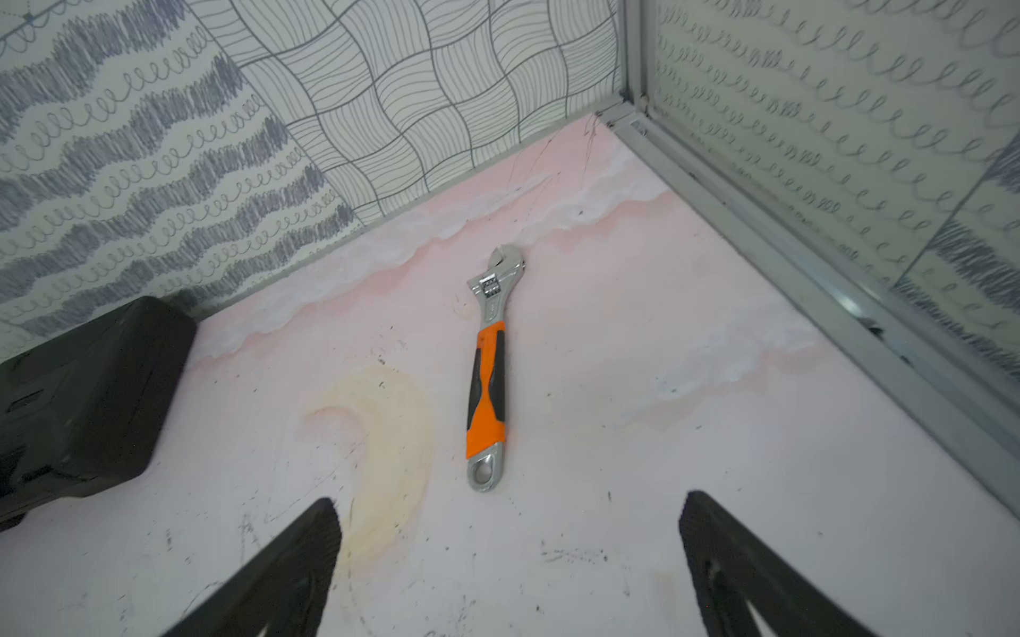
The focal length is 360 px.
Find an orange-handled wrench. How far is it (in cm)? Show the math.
Pixel: (490, 286)
Edge pixels: (473, 487), (498, 247)
Span in pixels = √((498 − 473)² + (487 − 247)²) = 241 px
True span ≈ 19.8 cm
Distance from the camera = focal length × true span / span in pixels = 360 × 19.8 / 241 = 29.6 cm
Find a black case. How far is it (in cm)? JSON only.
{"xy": [86, 392], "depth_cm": 33.7}
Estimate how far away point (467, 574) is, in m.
0.223
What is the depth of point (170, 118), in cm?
34.7
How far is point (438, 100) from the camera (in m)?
0.411
